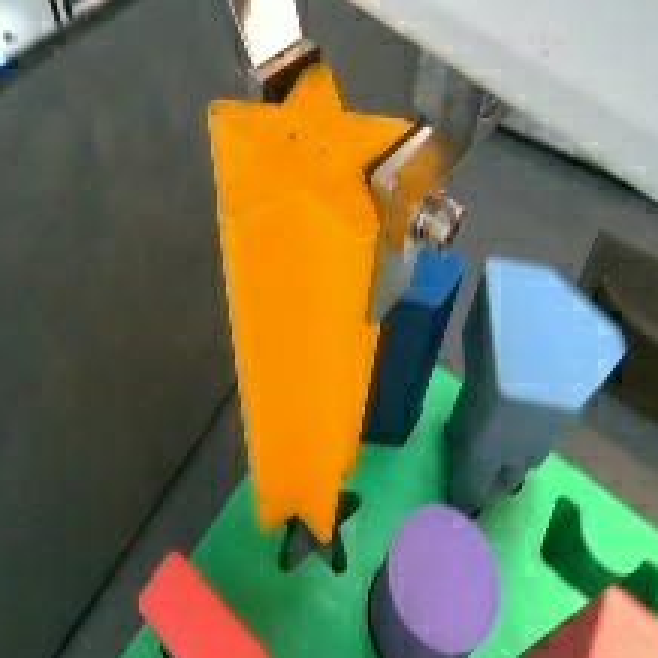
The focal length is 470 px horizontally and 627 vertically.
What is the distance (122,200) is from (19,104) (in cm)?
7.0

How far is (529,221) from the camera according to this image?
494mm

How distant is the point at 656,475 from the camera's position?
0.362 meters

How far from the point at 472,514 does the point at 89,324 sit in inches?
9.78

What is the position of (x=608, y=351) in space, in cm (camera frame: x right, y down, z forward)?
(12.3, 0.8, 21.5)

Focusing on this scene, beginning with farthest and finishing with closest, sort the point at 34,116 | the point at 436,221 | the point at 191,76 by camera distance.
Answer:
1. the point at 191,76
2. the point at 34,116
3. the point at 436,221

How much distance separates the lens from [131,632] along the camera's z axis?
0.909 feet

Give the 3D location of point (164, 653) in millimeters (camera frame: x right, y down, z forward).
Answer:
(-84, 124, 232)

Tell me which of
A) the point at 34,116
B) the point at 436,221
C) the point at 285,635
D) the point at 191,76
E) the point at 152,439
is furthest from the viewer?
the point at 191,76

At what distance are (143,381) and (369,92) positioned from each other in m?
0.329

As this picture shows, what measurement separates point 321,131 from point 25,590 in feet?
0.856

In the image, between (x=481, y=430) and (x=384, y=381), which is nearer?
(x=481, y=430)

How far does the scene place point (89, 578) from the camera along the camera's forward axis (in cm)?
27.8

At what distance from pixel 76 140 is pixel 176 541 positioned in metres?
0.205

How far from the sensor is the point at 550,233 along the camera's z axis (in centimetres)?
48.8

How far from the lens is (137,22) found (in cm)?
32.3

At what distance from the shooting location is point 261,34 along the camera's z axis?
128 mm

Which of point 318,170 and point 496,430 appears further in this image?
point 496,430

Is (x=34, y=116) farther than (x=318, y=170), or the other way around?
(x=34, y=116)

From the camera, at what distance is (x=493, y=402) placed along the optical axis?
0.207 meters

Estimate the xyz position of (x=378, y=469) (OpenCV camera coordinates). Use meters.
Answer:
(0.030, 0.064, 0.290)

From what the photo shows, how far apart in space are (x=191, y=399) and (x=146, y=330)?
5.0cm

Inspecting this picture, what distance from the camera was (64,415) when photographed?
27.4cm
